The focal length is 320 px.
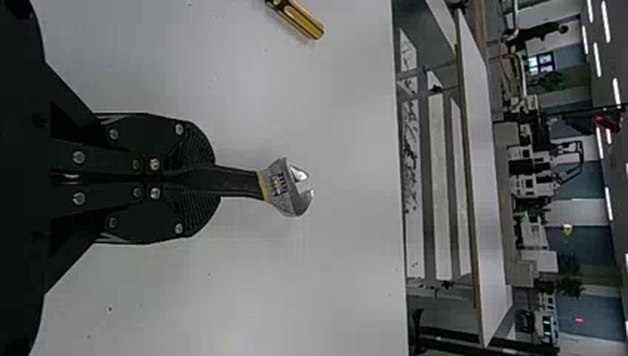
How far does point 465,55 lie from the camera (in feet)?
4.037

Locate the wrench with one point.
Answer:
(286, 186)

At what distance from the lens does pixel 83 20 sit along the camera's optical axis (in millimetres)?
189

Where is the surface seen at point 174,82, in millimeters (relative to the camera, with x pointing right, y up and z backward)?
(-105, 68, -233)

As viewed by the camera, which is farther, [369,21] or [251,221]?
[369,21]

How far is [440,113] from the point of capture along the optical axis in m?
3.692

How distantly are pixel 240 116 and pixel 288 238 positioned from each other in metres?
0.124

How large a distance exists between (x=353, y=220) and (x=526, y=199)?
32.645ft

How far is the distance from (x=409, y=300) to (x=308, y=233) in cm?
243.0

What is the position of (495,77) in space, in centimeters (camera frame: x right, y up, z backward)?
(383.5, 214.6, -694.8)

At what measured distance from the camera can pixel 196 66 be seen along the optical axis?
9.84 inches

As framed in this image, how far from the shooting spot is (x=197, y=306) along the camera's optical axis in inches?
9.07

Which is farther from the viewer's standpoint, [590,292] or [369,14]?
[590,292]

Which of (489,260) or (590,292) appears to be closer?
(489,260)

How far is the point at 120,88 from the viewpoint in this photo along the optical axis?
0.203 metres

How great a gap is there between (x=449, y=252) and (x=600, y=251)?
1095.3 cm

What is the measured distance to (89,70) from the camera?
0.189m

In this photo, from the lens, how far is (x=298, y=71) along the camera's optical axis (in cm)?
35.7
